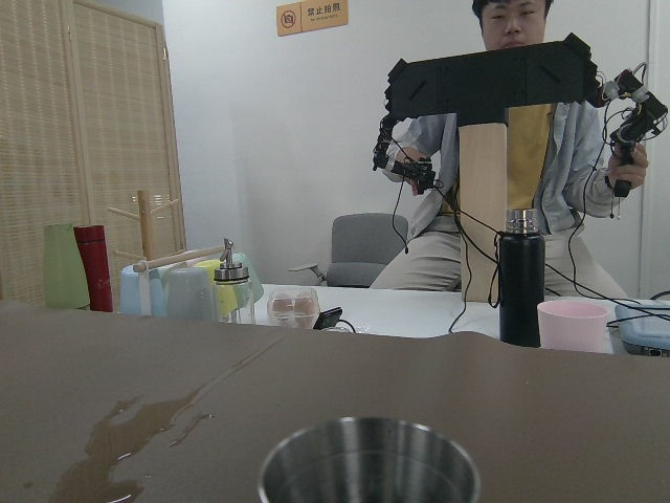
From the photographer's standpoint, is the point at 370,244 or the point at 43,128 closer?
the point at 43,128

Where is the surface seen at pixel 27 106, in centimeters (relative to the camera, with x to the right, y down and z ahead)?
(-90.3, -43.4, 142.2)

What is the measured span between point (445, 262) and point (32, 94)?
51.84 inches

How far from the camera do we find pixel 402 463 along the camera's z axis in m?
0.309

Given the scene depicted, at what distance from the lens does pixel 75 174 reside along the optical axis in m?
1.594

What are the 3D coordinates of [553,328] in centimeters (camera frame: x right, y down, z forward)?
(24.9, 8.5, 55.8)

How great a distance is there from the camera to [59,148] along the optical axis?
1.531m

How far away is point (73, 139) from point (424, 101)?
1.159 m

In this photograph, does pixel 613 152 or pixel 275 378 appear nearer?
pixel 275 378

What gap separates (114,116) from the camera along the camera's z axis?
1740 millimetres

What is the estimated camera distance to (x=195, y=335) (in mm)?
606

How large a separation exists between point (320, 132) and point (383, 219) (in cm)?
60.0

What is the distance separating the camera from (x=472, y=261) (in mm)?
1097

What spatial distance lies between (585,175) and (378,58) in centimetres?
137.6

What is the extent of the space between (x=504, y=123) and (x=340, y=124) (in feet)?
5.200

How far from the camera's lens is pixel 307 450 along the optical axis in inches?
13.02

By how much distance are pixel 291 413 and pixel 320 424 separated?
0.031m

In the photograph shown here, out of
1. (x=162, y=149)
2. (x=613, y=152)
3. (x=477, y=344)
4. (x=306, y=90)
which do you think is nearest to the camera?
(x=477, y=344)

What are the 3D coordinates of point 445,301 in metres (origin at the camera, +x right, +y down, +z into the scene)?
(0.255, 0.109, 1.130)

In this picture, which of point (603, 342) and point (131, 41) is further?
point (131, 41)

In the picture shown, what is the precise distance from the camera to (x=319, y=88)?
2.559m

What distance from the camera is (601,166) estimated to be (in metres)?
1.416

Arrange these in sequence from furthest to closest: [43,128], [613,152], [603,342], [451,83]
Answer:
[43,128] → [613,152] → [451,83] → [603,342]
